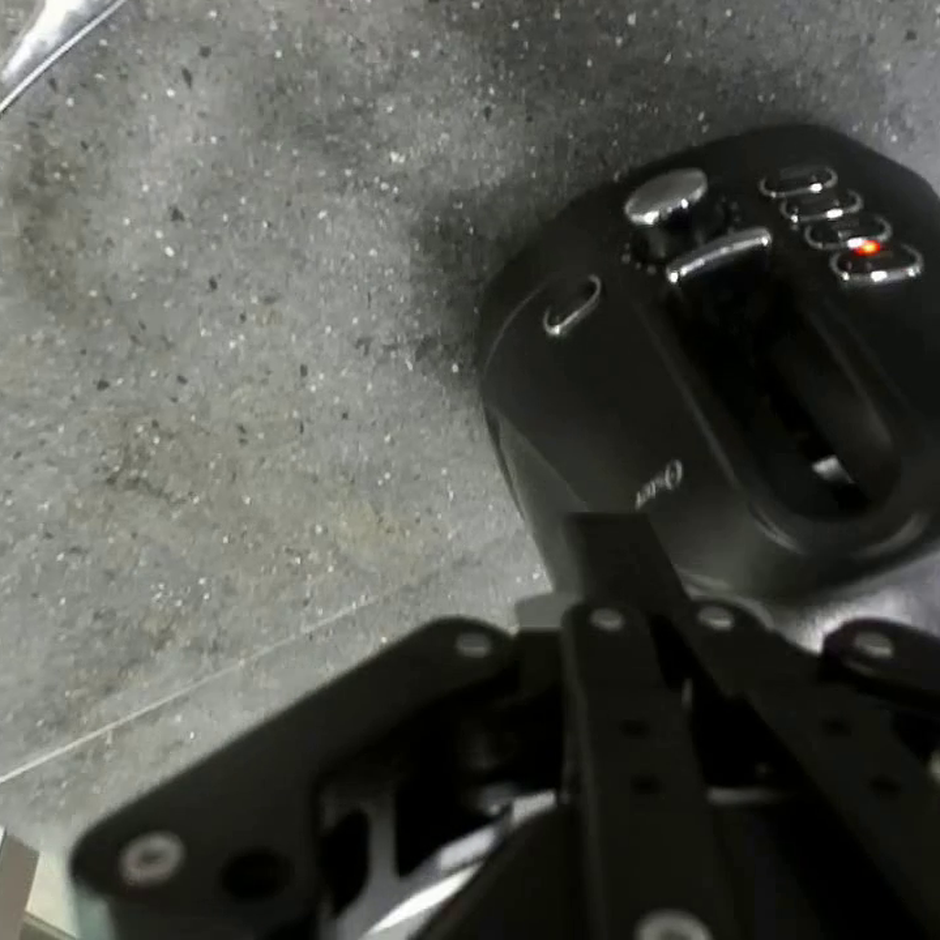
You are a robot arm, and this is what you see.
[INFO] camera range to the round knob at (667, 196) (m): 0.274
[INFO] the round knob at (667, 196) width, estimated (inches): 0.8
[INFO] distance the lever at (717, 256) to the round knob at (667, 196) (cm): 2.3
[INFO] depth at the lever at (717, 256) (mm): 267
